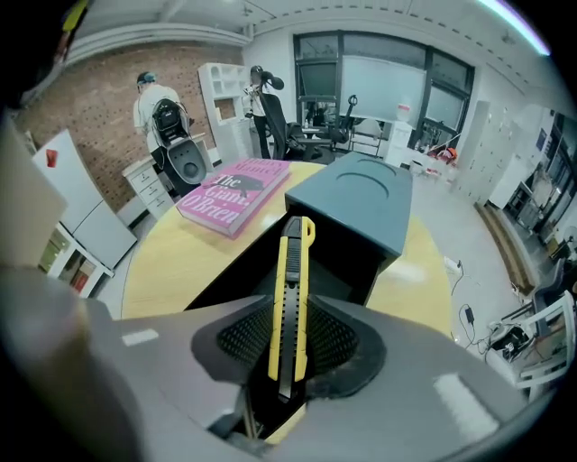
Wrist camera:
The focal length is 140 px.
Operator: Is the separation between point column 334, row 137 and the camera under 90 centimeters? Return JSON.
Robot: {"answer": false}
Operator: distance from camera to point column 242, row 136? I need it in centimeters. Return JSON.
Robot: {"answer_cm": 210.0}
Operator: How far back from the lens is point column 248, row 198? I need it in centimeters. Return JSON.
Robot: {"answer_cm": 22.9}
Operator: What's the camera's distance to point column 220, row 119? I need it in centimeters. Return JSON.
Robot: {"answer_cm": 188.9}
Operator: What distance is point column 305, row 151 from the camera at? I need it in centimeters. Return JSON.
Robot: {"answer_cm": 90.9}
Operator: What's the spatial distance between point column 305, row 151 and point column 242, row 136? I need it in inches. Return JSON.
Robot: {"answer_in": 74.4}
